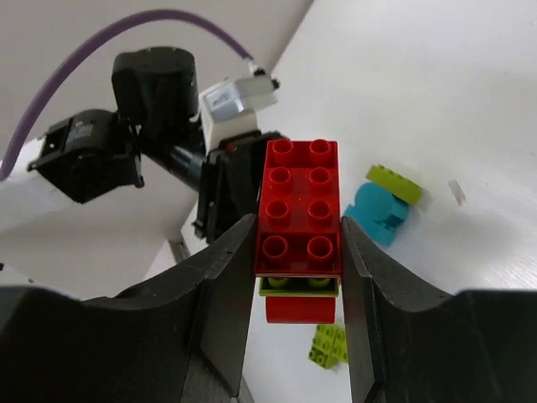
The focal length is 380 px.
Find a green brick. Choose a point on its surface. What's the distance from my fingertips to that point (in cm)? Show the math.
Where the fingertips would meet: at (298, 224), depth ≈ 14.9 cm
Green brick: at (402, 187), depth ≈ 42.7 cm
Ahead = object depth - fingertip depth = 42.7 - 14.9 = 27.8 cm
Right of the fingertips ≈ 10.6 cm
Down from the fingertips ≈ -0.6 cm
Distance = sqrt(ahead^2 + right^2 + down^2) = sqrt(27.8^2 + 10.6^2 + (-0.6)^2) = 29.8 cm
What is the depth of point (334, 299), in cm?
14.8
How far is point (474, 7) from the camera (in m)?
0.484
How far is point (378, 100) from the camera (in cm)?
55.3
